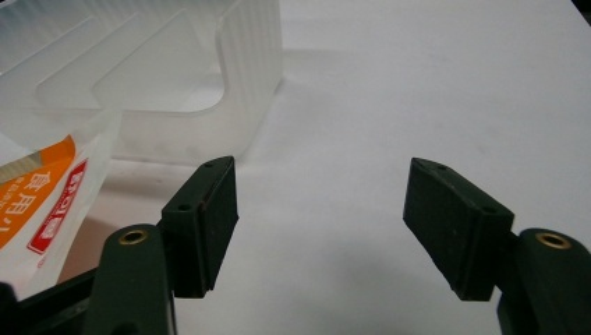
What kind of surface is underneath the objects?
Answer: A plain, whitish flat surface
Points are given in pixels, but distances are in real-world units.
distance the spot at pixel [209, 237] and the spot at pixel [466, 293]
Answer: 6.3 centimeters
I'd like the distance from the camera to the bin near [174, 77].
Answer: 25.8 centimeters
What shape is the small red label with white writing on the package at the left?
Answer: A narrow rectangle
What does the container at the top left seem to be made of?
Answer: It seems to be made of translucent plastic.
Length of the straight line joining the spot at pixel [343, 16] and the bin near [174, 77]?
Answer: 21.3 centimeters
